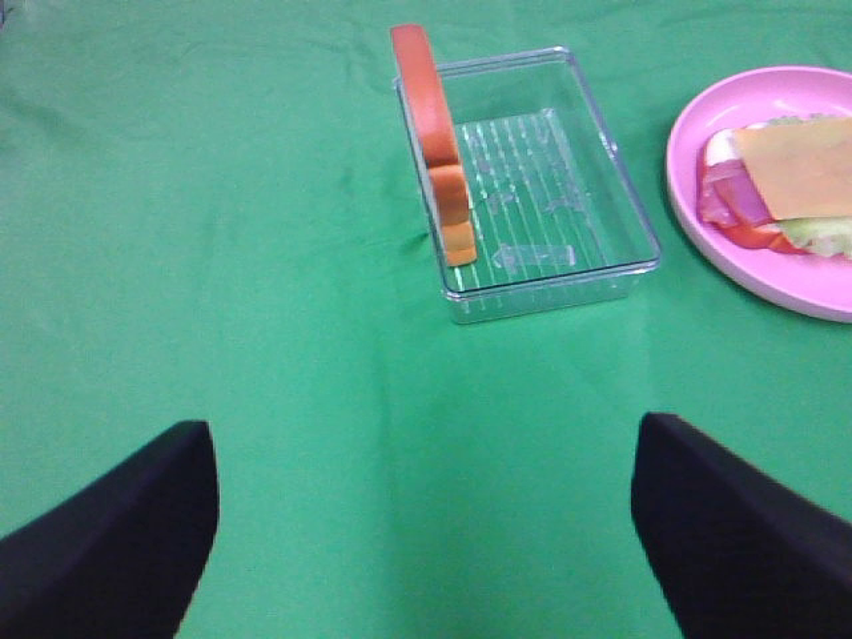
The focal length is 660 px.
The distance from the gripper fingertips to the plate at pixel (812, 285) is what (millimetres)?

398

